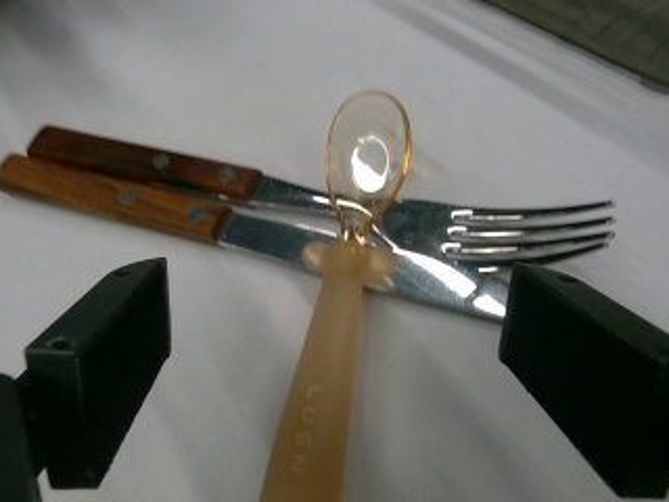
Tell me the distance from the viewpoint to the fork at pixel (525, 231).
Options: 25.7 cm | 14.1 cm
14.1 cm
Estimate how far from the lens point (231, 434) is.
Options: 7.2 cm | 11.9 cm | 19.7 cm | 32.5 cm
11.9 cm
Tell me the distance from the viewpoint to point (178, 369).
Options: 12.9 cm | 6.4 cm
12.9 cm
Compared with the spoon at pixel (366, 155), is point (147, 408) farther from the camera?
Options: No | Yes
No
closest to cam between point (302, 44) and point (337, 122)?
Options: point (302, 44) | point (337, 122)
point (337, 122)
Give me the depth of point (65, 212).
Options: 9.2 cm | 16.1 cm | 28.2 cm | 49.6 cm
16.1 cm
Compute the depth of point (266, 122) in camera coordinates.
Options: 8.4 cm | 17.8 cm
17.8 cm
